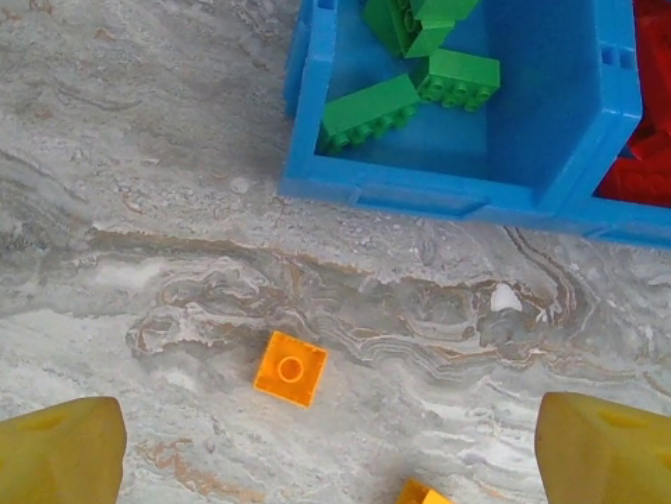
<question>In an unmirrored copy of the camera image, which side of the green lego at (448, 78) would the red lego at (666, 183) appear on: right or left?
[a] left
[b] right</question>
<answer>[b]</answer>
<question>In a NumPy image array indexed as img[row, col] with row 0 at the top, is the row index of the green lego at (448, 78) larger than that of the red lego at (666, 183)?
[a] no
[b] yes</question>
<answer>[a]</answer>
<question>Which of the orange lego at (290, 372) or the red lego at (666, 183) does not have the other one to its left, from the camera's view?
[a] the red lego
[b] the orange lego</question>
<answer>[b]</answer>
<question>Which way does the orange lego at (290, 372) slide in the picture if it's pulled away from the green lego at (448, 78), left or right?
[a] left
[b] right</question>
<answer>[a]</answer>
